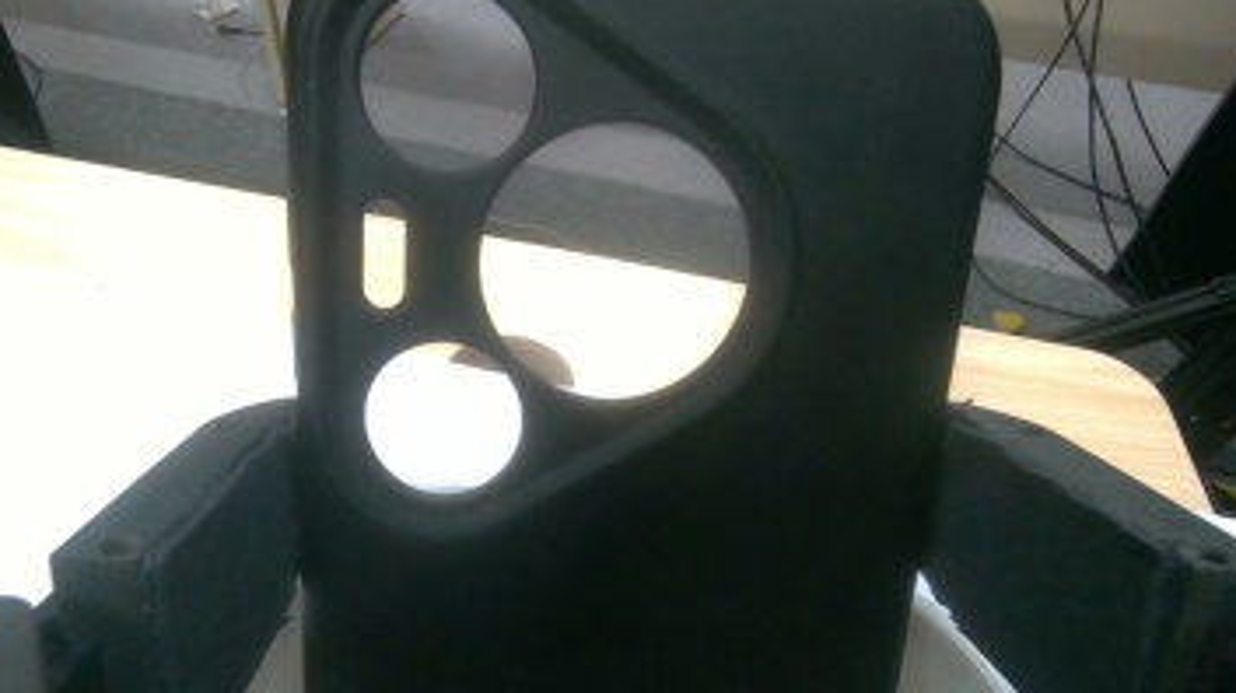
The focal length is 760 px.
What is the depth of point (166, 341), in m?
0.267
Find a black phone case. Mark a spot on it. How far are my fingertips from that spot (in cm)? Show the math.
Where the fingertips would meet: pixel (602, 429), depth ≈ 11.2 cm
Black phone case: pixel (607, 628), depth ≈ 9.1 cm
Ahead = object depth - fingertip depth = 9.1 - 11.2 = -2.1 cm
Right of the fingertips ≈ -0.1 cm
Down from the fingertips ≈ 2.3 cm
Straight-line distance = sqrt(ahead^2 + right^2 + down^2) = sqrt((-2.1)^2 + (-0.1)^2 + 2.3^2) = 3.1 cm
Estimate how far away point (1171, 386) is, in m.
1.061
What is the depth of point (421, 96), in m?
1.718
